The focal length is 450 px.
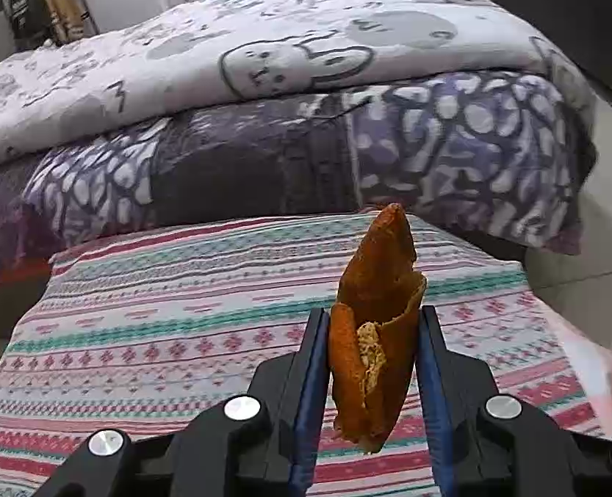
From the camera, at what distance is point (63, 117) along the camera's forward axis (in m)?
0.660

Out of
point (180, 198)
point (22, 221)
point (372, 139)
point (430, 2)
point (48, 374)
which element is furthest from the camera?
point (430, 2)

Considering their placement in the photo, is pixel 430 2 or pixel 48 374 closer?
pixel 48 374

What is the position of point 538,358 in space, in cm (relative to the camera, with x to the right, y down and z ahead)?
(17.4, 8.8, 30.6)

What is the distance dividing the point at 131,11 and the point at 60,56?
85.6 cm

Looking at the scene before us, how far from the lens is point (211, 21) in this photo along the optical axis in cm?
109.9

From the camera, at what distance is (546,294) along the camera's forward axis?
2.153 ft

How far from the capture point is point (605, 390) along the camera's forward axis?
265mm

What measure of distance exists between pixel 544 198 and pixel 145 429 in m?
0.466

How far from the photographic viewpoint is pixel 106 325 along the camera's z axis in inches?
17.25

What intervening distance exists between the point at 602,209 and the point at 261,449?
905 millimetres

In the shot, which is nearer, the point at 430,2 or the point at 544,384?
the point at 544,384

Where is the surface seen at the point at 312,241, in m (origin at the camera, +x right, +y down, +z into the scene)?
(0.007, -0.008, 0.477)

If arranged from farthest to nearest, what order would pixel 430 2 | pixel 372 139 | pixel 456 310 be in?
pixel 430 2 → pixel 372 139 → pixel 456 310

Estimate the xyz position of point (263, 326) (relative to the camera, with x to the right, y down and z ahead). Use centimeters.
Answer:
(-3.8, 6.7, 38.8)

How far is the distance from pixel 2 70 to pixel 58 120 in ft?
4.334

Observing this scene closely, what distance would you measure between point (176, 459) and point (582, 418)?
0.953 feet

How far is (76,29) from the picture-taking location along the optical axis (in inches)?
86.17

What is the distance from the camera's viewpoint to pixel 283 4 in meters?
1.021

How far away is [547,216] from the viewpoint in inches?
18.10

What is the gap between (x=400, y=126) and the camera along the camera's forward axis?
0.496 meters

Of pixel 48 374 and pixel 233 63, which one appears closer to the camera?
pixel 48 374

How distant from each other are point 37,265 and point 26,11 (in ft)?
6.661
